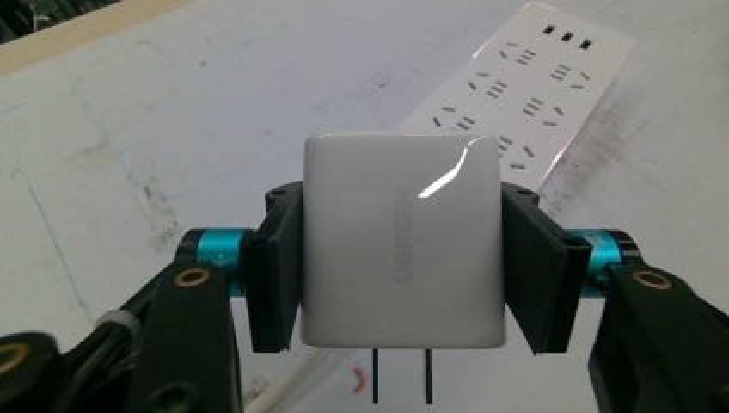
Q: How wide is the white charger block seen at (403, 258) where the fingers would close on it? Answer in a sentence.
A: The white charger block seen at (403, 258) has a width of 4.9 cm.
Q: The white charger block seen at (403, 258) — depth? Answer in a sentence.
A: The range from the camera to the white charger block seen at (403, 258) is 9.2 cm.
